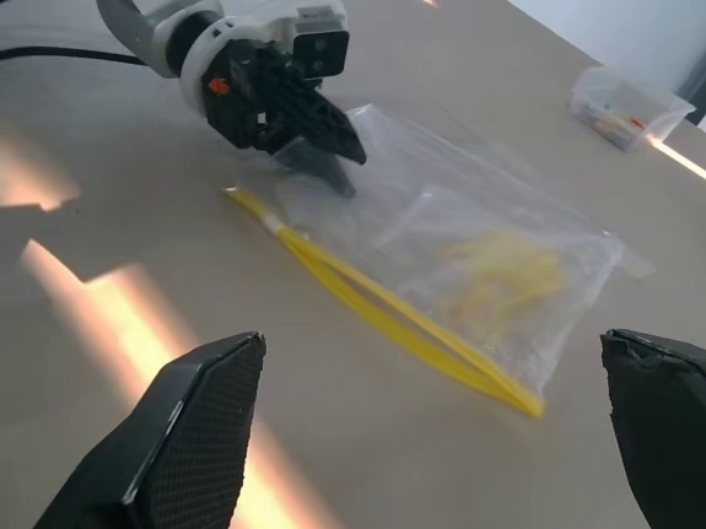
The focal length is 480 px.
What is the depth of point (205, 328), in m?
0.225
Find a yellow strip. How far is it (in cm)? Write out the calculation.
Position in the image: (468, 367)
Opposite edges: (271, 231), (537, 416)
Size in pixels = sqrt((537 - 271)^2 + (416 - 231)^2) = 324 px
Real size ≈ 17.4 cm
Distance = focal length * real size / size in pixels = 480 * 17.4 / 324 = 25.8 cm
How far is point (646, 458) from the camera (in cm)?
8.0
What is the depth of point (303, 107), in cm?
27.9
